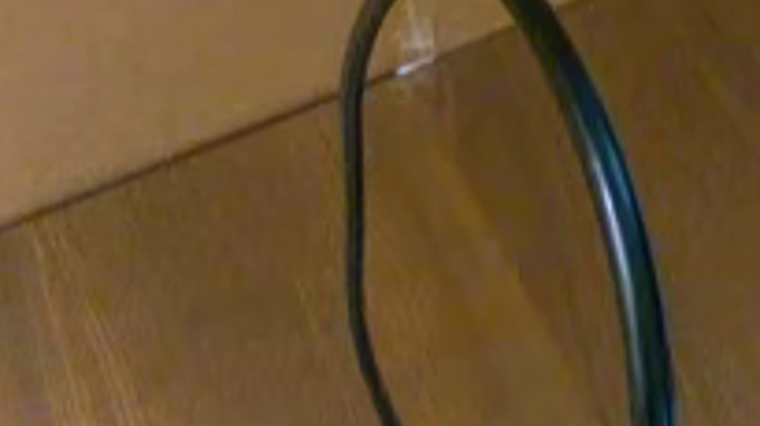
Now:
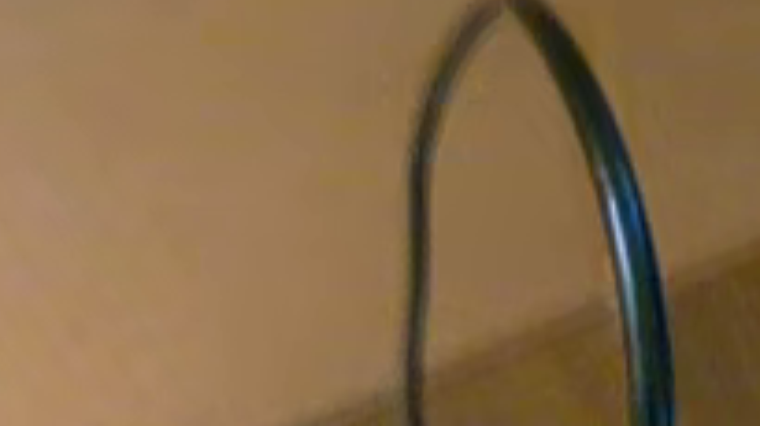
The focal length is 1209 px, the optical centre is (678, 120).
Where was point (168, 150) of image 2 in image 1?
out of view
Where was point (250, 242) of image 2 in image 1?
out of view
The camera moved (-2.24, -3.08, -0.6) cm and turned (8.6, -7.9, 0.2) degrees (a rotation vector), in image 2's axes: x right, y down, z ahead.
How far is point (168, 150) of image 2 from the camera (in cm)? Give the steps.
Same point in image 1: out of view, so can't triangulate
Estimated depth ≈ 45.1 cm
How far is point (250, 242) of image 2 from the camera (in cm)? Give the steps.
Same point in image 1: out of view, so can't triangulate
Estimated depth ≈ 50.8 cm
